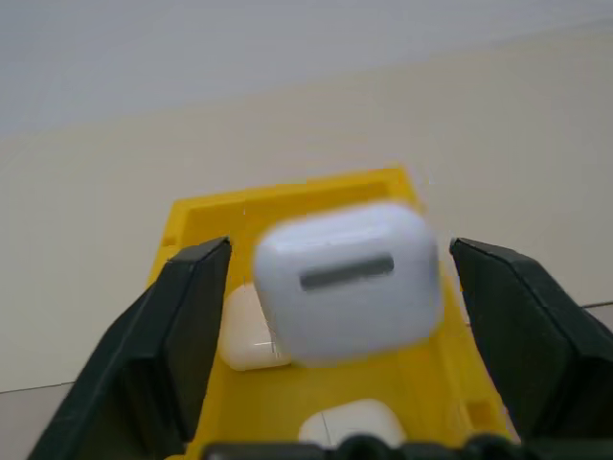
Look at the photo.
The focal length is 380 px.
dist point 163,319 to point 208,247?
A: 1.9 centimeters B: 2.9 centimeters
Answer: B
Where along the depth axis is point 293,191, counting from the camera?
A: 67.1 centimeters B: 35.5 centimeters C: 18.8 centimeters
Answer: C
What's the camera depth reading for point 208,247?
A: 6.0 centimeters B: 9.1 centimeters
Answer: B
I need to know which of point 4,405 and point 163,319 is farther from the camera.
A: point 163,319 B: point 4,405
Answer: B
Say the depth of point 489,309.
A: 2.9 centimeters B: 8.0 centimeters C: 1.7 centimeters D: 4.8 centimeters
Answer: B
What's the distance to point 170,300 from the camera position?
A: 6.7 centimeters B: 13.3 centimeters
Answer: A
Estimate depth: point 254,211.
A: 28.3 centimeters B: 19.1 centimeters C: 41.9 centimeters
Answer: B
